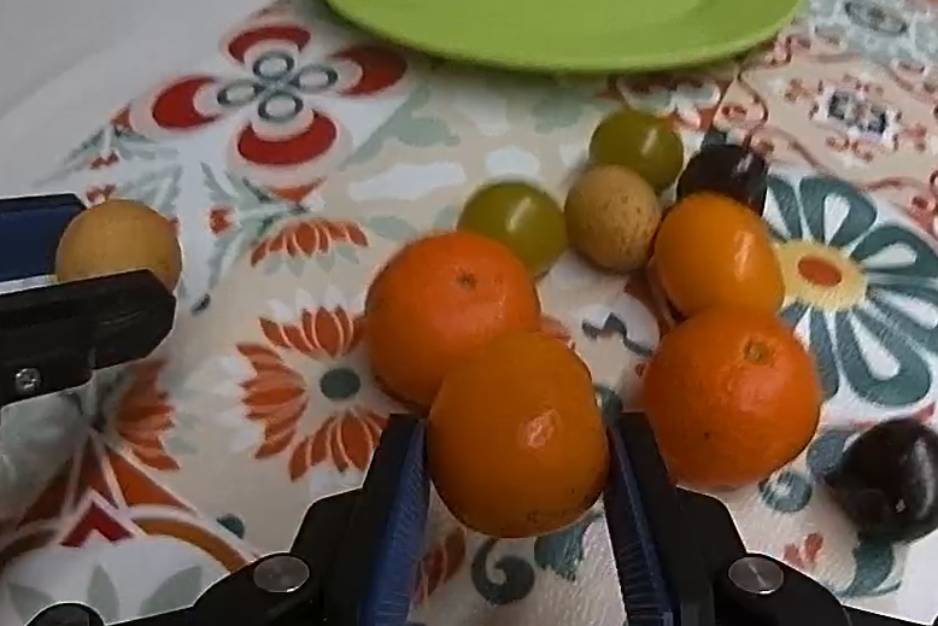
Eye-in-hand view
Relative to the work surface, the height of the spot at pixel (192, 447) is 0 cm.
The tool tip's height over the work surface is 3 cm.
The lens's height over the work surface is 15 cm.
